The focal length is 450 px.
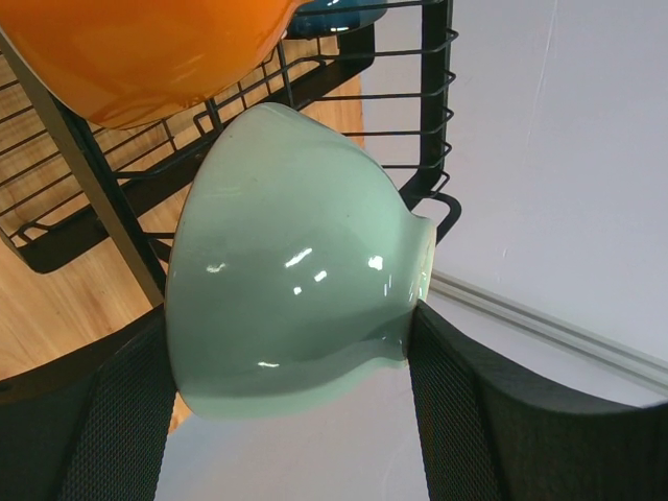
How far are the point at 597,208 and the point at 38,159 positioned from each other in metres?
0.581

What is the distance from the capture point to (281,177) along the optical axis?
12.4 cm

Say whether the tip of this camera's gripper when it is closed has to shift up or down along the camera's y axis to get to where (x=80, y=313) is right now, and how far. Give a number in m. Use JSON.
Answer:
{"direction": "down", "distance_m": 0.039}

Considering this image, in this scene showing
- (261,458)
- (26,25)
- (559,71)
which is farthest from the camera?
(261,458)

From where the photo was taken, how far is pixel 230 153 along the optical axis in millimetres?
123

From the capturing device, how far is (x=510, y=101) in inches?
20.92

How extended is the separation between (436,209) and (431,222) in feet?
1.758

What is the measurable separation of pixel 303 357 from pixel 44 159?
1.008 ft

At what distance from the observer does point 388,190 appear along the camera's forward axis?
0.480 ft

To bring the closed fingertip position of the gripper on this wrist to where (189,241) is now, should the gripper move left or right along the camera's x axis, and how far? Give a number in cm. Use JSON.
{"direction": "left", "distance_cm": 2.5}

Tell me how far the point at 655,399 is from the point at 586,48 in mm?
466

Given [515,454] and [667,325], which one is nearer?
[515,454]

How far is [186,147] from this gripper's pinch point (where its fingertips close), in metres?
0.307

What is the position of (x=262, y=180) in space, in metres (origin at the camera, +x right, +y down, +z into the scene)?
(-0.020, -0.019, 0.122)

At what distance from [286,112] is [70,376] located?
98mm

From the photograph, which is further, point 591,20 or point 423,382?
point 591,20

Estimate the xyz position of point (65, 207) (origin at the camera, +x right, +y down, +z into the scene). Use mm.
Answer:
(-218, -35, 352)

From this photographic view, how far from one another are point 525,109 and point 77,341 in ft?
1.759

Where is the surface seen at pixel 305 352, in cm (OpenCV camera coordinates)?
(-0.8, 2.8, 12.5)

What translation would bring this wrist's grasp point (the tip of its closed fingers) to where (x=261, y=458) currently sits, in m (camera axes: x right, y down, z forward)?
(-0.082, 0.251, 0.427)

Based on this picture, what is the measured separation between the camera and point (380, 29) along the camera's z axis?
1.894 ft

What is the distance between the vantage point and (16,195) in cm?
32.1

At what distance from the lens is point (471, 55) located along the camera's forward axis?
52.5cm

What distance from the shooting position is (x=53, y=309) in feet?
1.233

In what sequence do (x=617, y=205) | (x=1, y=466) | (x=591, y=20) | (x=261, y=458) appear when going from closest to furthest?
(x=1, y=466), (x=591, y=20), (x=617, y=205), (x=261, y=458)

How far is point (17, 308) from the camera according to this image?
35.0cm

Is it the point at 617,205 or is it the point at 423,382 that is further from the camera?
the point at 617,205
